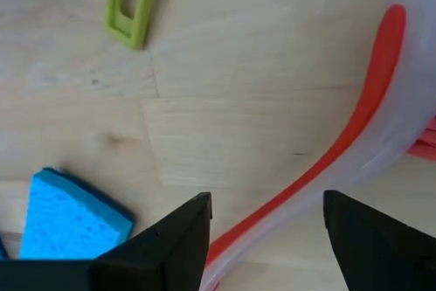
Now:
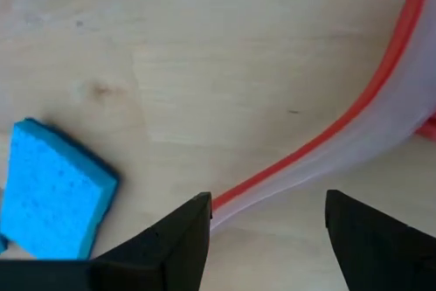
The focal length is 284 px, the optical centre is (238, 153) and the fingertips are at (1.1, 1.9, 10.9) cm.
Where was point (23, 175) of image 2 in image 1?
[41, 220]
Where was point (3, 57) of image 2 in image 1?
[21, 112]
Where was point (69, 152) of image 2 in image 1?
[86, 198]
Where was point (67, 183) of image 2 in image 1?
[85, 227]
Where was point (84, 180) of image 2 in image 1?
[101, 224]
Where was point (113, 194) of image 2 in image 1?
[128, 235]
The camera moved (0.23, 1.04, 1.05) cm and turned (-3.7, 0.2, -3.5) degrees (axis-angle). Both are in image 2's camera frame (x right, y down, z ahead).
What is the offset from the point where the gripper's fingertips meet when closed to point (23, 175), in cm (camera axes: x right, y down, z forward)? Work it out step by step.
Same point in image 1: (41, 220)
Lens distortion: small
With the camera's turn undone = (41, 220) rotated by (3.7, -0.2, 3.5) degrees = (39, 189)
Shift in x = 39 - 23 = 16 px
Pixels from centre = 39 - 238 = -199 px
Depth = (focal length × move right - pixels from centre × move ahead) / shift = (284 × 0.23 - (-199) × 1.05) / 16 = (65.32 - (-208.95)) / 16 = 274.27 / 16 = 17.1 cm
Right of the camera ≈ -13.2 cm
Down from the camera ≈ 1.3 cm
Offset = (right, down, depth) - fingertips = (-13.2, 1.3, 17.1) - (1.1, 1.9, 10.9) = (-14.3, -0.6, 6.2) cm
Between the fingers? no
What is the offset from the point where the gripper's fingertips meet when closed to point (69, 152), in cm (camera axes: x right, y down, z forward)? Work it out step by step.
Same point in image 1: (86, 198)
Lens distortion: small
With the camera's turn undone = (86, 198) rotated by (3.7, -0.2, 3.5) degrees = (84, 170)
Shift in y = 170 - 152 = 18 px
Pixels from centre = 170 - 153 = 17 px
Depth = (focal length × move down - pixels from centre × move ahead) / shift = (284 × 1.04 - 17 × 1.05) / 18 = (295.36 - 17.85) / 18 = 277.51 / 18 = 15.4 cm
Right of the camera = (x - centre x) × depth / focal length = (69 - 238) × 15.4 / 284 = -9.2 cm
Down from the camera = (y - centre y) × depth / focal length = (152 - 153) × 15.4 / 284 = -0.1 cm
Offset = (right, down, depth) - fingertips = (-9.2, -0.1, 15.4) - (1.1, 1.9, 10.9) = (-10.3, -2.0, 4.5) cm
Between the fingers? no
